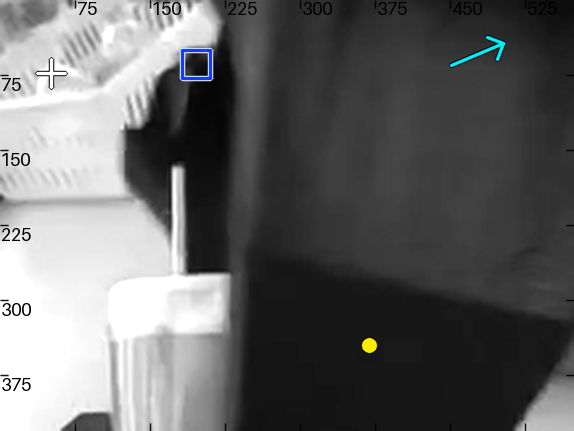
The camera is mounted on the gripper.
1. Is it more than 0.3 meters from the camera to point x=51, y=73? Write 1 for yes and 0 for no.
1
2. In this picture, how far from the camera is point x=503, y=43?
0.065 meters
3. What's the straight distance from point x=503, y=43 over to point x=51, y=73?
0.377 meters
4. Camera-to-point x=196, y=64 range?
0.157 meters
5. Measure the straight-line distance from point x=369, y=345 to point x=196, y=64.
0.099 meters
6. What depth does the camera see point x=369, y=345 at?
0.068 meters
